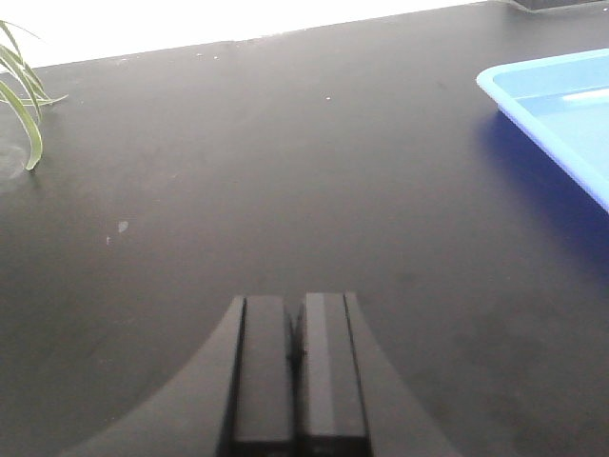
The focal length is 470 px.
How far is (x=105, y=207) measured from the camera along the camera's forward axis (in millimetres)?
413

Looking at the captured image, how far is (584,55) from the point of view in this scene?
1.487ft

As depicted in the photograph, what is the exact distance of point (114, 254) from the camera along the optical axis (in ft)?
1.167

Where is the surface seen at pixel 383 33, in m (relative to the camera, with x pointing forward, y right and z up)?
(0.697, 0.132, 0.260)

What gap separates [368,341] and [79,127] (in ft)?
1.827

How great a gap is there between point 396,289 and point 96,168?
334mm

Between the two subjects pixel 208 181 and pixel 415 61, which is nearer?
pixel 208 181

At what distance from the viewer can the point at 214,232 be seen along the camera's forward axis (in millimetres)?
362

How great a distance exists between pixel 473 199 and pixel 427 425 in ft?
1.000

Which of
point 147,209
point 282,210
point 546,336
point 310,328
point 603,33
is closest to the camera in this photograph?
point 310,328

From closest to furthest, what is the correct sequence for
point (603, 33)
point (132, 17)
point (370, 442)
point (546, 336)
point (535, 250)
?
point (370, 442), point (546, 336), point (535, 250), point (603, 33), point (132, 17)

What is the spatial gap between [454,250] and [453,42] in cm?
41.8

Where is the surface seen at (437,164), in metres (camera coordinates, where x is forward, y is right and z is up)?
(0.395, 0.120, 0.038)

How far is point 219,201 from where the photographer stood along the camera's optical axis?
39.6 centimetres

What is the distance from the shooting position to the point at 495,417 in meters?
0.218

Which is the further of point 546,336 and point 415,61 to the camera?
point 415,61

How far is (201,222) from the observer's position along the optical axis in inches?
14.76

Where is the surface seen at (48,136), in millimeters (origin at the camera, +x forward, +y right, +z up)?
(554, -289, 86)

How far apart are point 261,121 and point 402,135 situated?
0.516 feet

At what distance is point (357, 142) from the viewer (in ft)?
1.461

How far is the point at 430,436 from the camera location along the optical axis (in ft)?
0.225

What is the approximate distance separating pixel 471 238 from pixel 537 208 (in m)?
0.058

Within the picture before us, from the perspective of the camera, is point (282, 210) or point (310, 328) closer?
point (310, 328)
